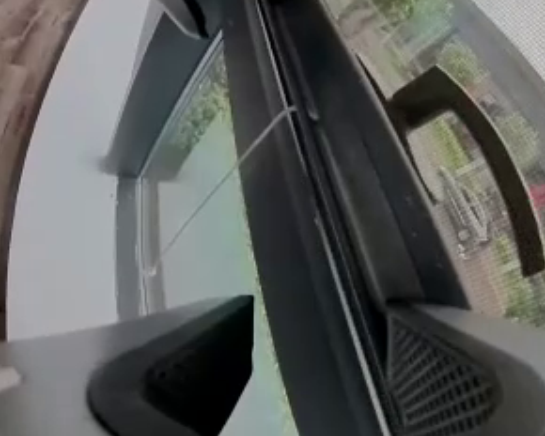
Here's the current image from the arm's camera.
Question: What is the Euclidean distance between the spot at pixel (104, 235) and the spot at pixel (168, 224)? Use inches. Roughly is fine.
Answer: 8 in.

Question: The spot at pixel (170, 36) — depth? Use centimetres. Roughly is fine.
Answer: 46 cm.

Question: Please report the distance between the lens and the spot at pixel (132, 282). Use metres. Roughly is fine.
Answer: 0.83 m.

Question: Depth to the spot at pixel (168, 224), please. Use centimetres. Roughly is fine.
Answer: 83 cm.

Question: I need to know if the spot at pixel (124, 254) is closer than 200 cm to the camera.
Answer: Yes.

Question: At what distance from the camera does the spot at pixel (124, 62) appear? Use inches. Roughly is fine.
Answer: 40 in.

